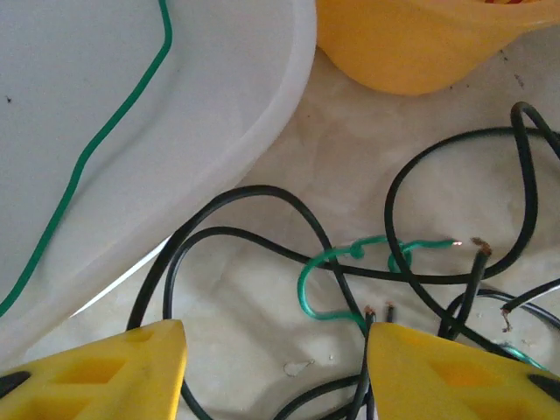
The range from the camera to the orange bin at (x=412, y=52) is 4.3 inches.
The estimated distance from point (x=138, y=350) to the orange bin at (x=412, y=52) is 4.5 inches.
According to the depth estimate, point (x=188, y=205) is 3.0 inches from the camera.
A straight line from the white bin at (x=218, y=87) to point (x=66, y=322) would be 4.4 inches long.
